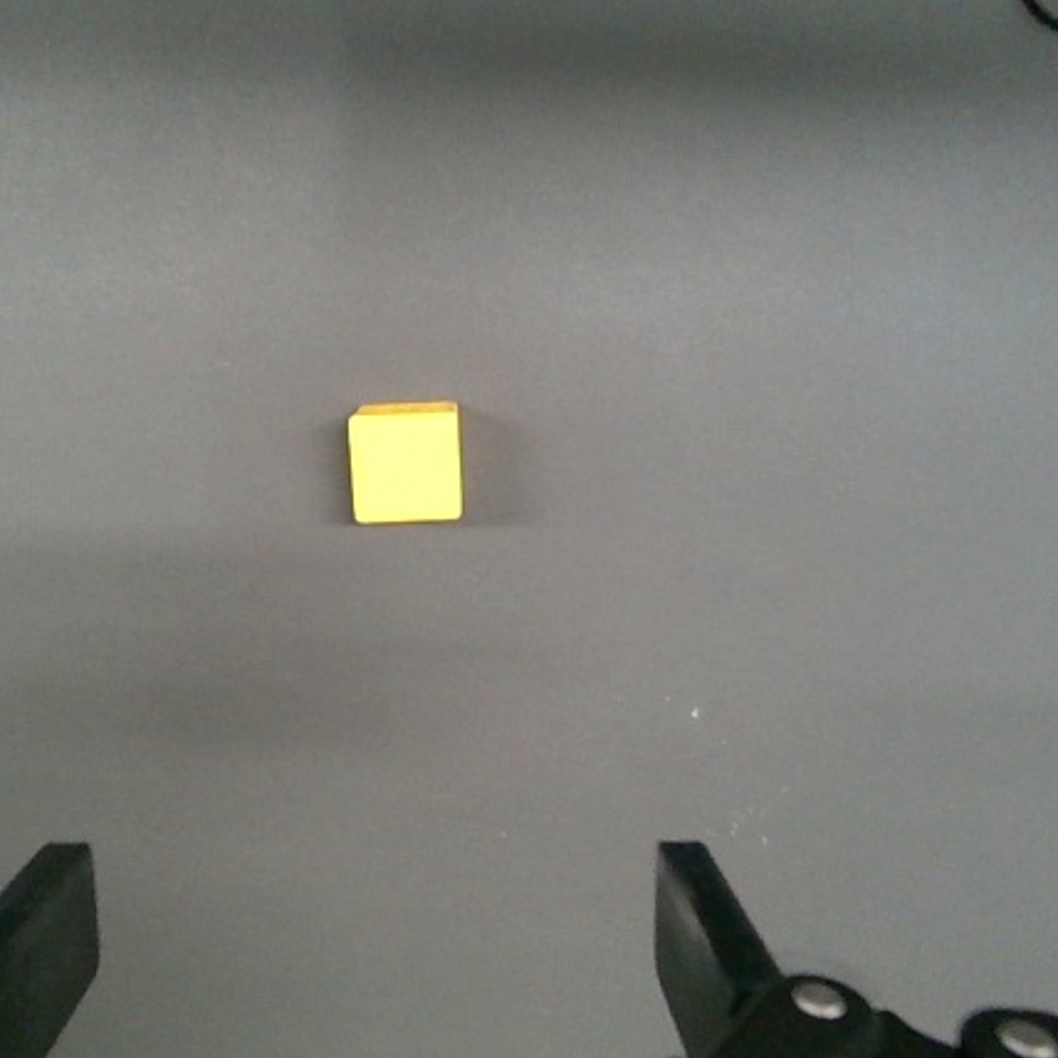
The yellow block at (404, 446) is roughly 1.9 inches across.
